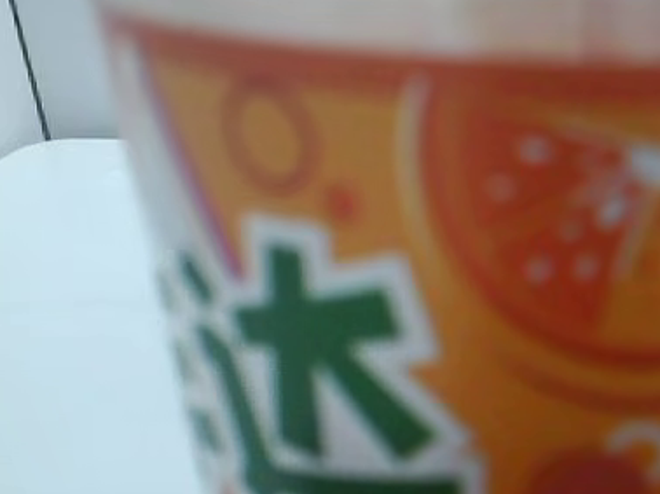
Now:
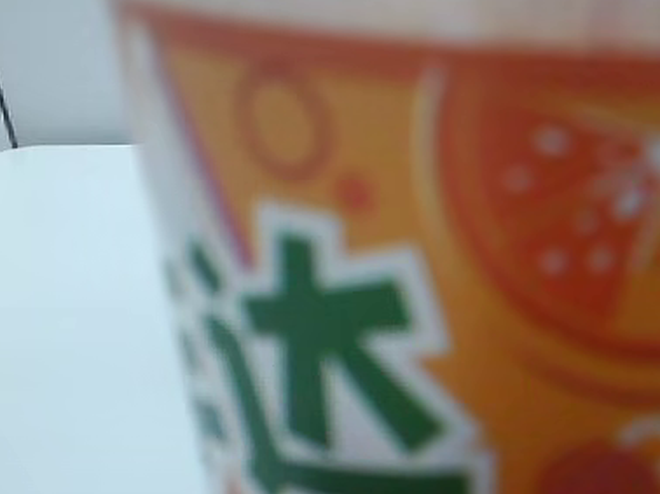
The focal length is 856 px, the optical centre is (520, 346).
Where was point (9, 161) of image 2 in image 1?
[41, 150]
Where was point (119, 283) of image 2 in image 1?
[147, 274]
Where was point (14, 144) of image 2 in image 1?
[47, 135]
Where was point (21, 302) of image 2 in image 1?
[51, 291]
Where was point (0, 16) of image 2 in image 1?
[36, 6]
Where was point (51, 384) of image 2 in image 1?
[79, 373]
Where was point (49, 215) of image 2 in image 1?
[80, 204]
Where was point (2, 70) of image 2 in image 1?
[36, 59]
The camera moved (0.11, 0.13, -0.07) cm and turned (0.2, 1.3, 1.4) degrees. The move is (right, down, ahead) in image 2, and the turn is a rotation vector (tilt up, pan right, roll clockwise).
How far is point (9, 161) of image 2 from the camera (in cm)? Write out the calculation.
Same point in image 1: (41, 150)
Lens distortion: small
With the camera's turn undone = (41, 150) rotated by (-0.2, -1.3, -1.4) degrees = (11, 163)
Parallax in x = 11 - 9 = 2 px, too small to triangulate
Depth ≈ 56.7 cm
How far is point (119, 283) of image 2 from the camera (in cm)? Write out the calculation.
Same point in image 1: (147, 274)
Lens distortion: small
With the camera's turn undone = (147, 274) rotated by (-0.2, -1.3, -1.4) degrees = (122, 286)
Parallax in x = 122 - 119 = 3 px, too small to triangulate
Depth ≈ 40.0 cm
